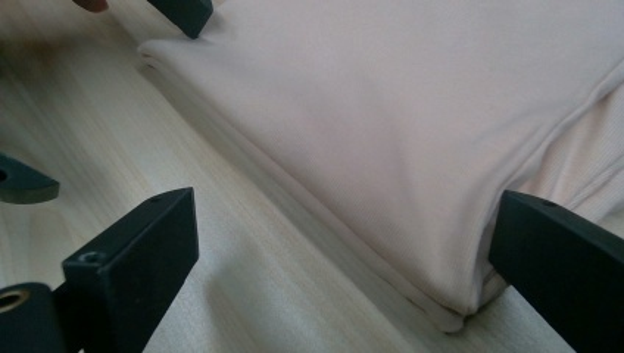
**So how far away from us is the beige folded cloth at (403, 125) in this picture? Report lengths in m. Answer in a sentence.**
It's roughly 0.118 m from the lens.

